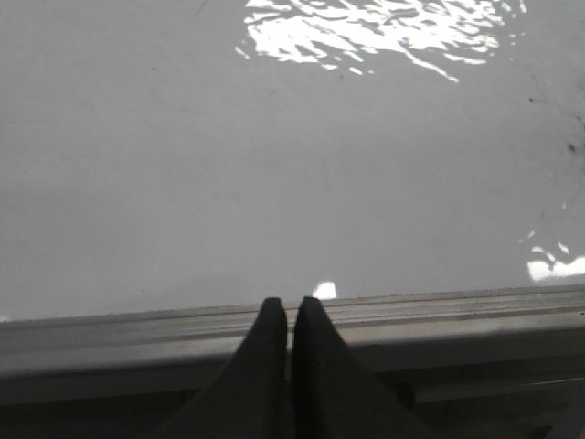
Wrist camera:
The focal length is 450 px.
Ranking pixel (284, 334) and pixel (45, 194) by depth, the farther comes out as pixel (45, 194).
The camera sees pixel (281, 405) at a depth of 71 millimeters.
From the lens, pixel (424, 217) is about 191 millimeters away.
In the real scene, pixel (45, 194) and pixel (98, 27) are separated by 68 millimeters, point to point.
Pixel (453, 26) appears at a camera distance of 203 millimeters.
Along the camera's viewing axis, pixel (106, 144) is 174 millimeters out.
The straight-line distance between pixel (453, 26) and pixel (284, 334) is 169 millimeters.
